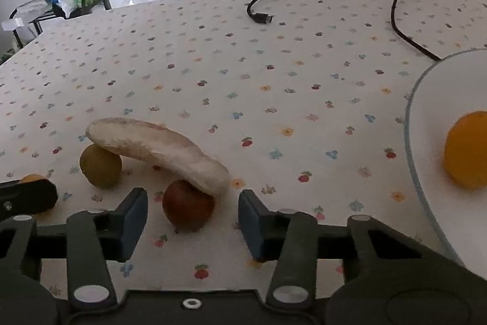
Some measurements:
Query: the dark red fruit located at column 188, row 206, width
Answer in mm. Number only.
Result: 26
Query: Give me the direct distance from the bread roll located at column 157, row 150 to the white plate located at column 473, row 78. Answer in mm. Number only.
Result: 201
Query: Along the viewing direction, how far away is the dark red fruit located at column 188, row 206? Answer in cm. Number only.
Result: 16.0
